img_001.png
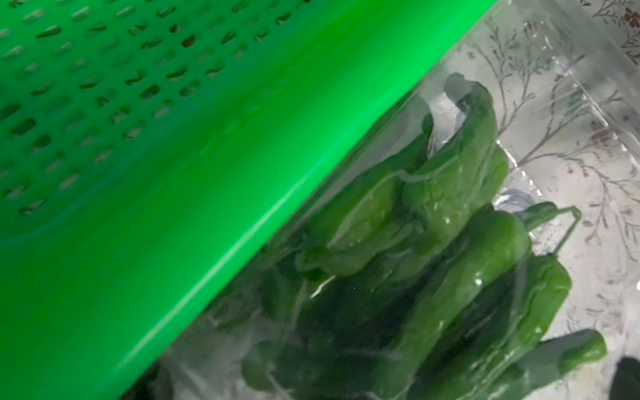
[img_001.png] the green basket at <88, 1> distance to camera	16.9 centimeters.
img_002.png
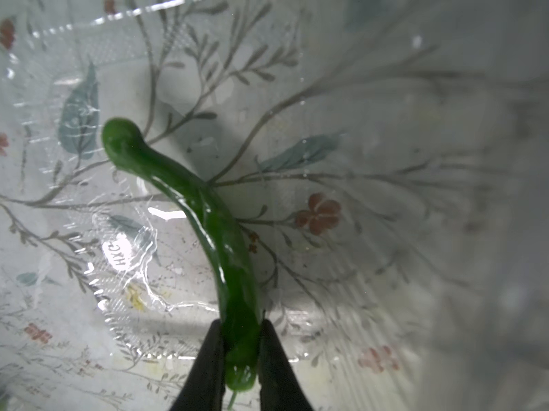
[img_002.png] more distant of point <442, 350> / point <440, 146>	Point <442, 350>.
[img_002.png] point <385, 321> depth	10.7 centimeters.
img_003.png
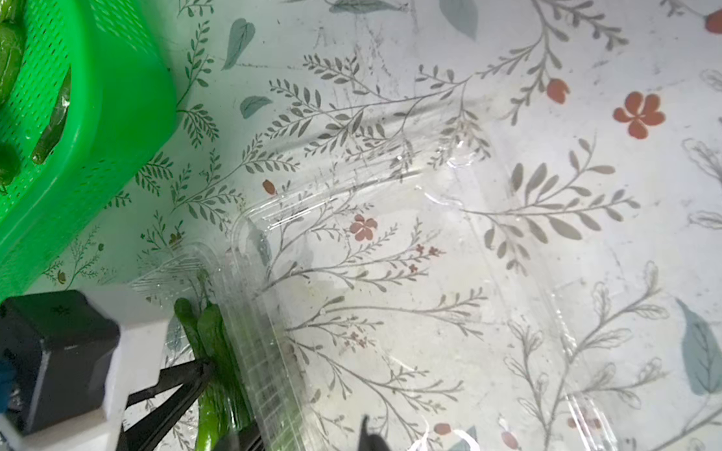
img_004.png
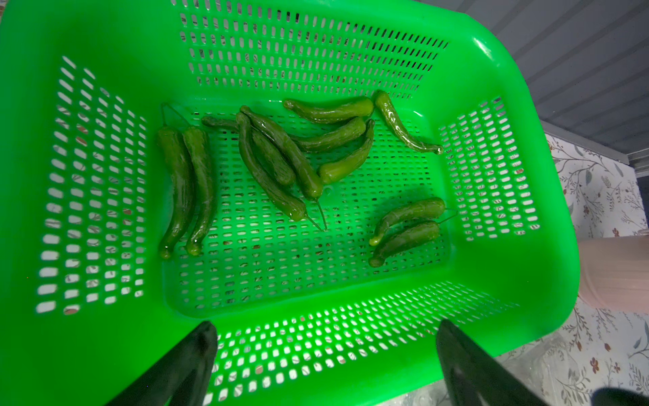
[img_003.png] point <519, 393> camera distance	22.0 centimeters.
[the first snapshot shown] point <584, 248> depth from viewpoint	22.0 centimeters.
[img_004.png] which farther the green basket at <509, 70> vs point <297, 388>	The green basket at <509, 70>.
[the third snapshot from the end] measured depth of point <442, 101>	7.5 centimeters.
